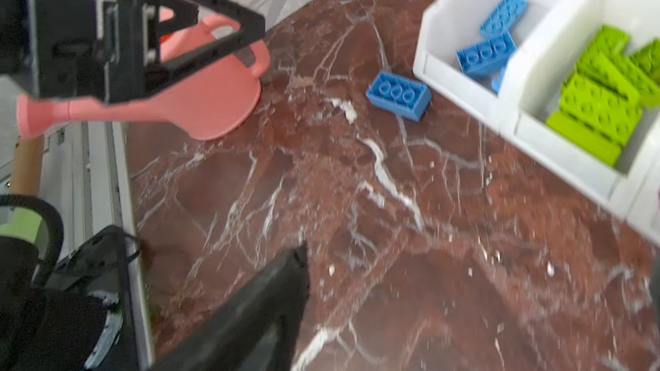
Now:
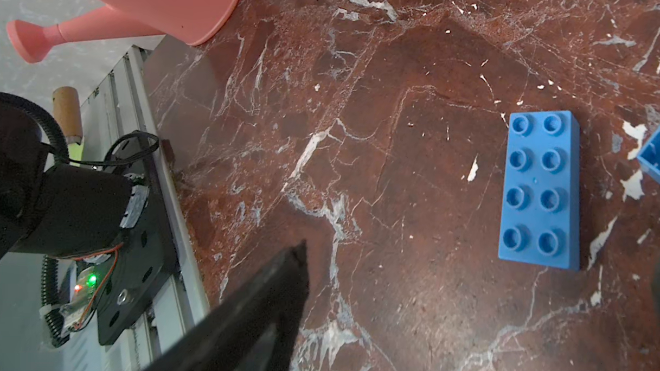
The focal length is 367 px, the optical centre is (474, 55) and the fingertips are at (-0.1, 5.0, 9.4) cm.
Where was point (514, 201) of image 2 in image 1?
out of view
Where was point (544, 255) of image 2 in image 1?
out of view
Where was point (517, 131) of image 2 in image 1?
out of view
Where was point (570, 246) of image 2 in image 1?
out of view
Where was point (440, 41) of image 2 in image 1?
[461, 280]
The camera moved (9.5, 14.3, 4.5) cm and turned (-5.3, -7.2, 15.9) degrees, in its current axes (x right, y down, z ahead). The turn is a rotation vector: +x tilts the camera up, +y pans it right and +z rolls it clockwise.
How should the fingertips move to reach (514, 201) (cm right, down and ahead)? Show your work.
Same point in image 1: out of view, so can't triangulate
Depth: about 16.8 cm
Right of the camera: about 1.8 cm
Down from the camera: about 6.2 cm
From the fingertips = (right, down, depth) - fingertips = (1.8, 6.2, 16.8) - (-0.1, 5.0, 9.4) = (1.9, 1.2, 7.4) cm
Is that point where the fingertips would close? no
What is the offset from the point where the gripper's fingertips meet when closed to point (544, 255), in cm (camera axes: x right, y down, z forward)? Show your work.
Same point in image 1: out of view, so can't triangulate
Depth: about 14.9 cm
Right of the camera: about 2.9 cm
Down from the camera: about 7.6 cm
From the fingertips = (right, down, depth) - fingertips = (2.9, 7.6, 14.9) - (-0.1, 5.0, 9.4) = (3.0, 2.6, 5.5) cm
Is that point where the fingertips would close? no
